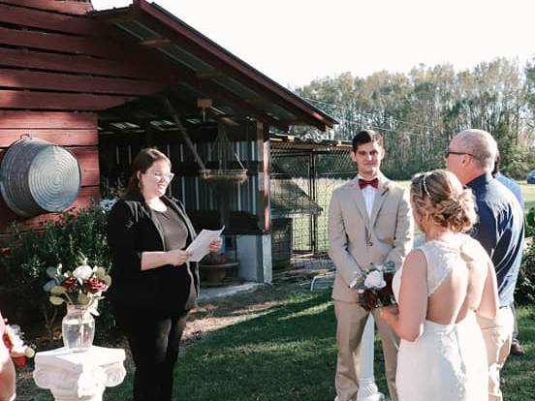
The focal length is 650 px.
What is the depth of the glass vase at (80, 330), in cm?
349.4
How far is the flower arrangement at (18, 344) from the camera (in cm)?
267.9
